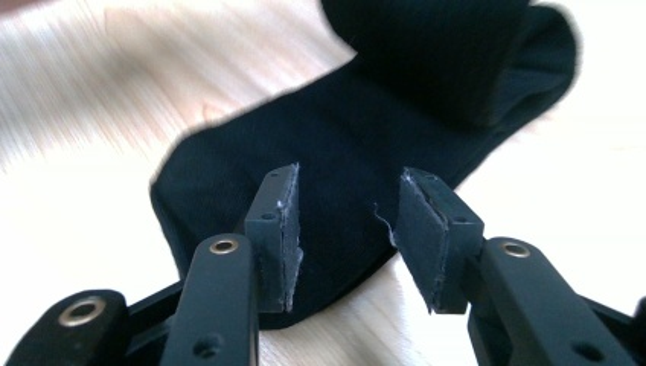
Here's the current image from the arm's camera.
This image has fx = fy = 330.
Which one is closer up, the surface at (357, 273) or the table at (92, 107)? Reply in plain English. Looks like the surface at (357, 273).
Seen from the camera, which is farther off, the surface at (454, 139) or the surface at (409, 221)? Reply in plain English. The surface at (454, 139) lies farther out.
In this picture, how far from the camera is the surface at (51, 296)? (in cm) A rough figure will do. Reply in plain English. Roughly 12 centimeters from the viewpoint.
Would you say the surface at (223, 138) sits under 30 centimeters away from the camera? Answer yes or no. Yes.
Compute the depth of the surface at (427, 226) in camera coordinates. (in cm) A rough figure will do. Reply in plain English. It's about 8 centimeters away.
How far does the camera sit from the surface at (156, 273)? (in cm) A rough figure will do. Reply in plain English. The surface at (156, 273) sits about 12 centimeters away.
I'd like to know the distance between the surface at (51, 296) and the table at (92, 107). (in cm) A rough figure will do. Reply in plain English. It comes to 10 centimeters.
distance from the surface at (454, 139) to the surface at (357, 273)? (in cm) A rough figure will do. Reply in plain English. Around 8 centimeters.
